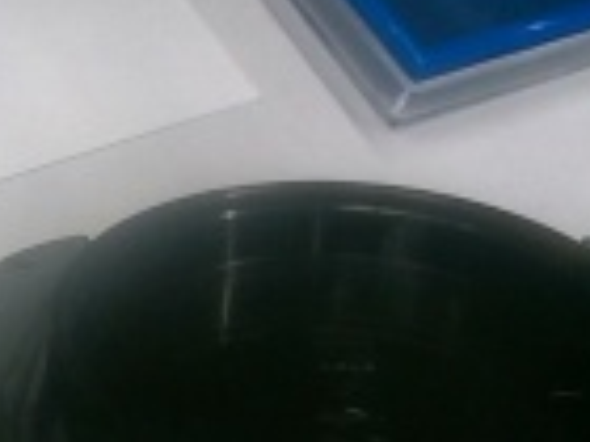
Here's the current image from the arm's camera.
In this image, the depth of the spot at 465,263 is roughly 90 millimetres.
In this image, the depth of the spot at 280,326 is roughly 92 millimetres.
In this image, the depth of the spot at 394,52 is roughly 202 millimetres.
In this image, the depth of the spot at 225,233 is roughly 93 millimetres.
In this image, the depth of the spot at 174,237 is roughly 91 millimetres.
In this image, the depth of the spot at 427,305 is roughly 91 millimetres.
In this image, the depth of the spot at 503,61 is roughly 214 millimetres.
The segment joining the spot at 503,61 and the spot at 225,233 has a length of 138 millimetres.
